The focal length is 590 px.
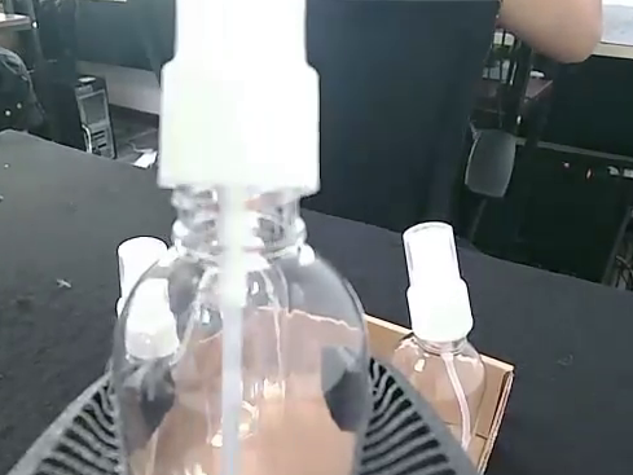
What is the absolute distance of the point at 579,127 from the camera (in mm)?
1658

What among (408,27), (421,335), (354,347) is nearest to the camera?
(354,347)

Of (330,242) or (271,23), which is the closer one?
(271,23)

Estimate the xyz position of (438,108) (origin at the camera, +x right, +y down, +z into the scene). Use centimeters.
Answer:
(13.6, -14.5, 68.1)

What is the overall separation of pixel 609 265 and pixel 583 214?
185 mm

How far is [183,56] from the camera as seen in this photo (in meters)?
0.086

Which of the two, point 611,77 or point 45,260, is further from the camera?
point 611,77

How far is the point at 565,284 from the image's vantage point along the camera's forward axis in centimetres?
44.9

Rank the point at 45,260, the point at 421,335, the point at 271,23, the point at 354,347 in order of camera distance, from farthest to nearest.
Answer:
the point at 45,260
the point at 421,335
the point at 354,347
the point at 271,23

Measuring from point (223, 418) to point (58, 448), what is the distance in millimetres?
27

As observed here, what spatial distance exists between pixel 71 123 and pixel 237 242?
7.832 feet

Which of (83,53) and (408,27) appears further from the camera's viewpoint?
(83,53)

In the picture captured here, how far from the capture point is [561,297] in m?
0.436

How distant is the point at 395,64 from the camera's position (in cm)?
66.3

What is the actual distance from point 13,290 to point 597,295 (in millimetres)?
429

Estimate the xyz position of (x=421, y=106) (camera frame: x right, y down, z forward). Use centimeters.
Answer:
(11.8, -14.8, 68.3)

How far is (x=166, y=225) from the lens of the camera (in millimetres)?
516

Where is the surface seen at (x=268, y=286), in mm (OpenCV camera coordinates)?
(-8, 8, 96)

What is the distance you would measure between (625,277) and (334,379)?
1909 mm

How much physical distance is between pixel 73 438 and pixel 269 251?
45mm

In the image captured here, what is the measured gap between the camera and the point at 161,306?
96 millimetres

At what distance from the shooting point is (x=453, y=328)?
9.31 inches

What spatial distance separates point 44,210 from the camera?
53.8cm
